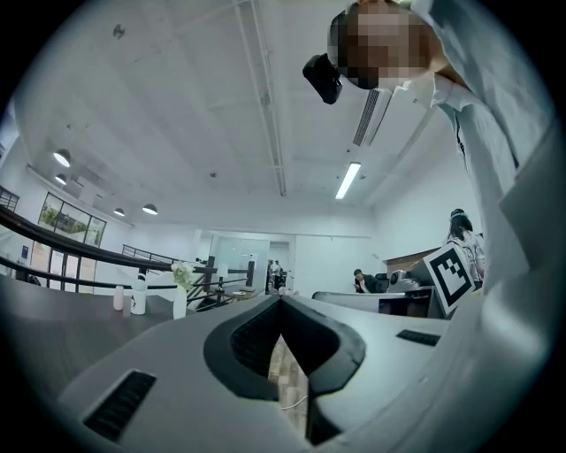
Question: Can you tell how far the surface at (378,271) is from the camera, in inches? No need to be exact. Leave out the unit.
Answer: 133

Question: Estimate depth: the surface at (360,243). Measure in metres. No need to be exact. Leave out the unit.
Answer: 3.74

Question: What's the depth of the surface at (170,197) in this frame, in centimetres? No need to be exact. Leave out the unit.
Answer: 464

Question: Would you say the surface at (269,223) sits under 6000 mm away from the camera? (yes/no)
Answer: Yes.

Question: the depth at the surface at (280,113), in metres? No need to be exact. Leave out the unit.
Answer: 1.78

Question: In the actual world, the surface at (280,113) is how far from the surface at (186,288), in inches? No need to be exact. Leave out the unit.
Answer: 100

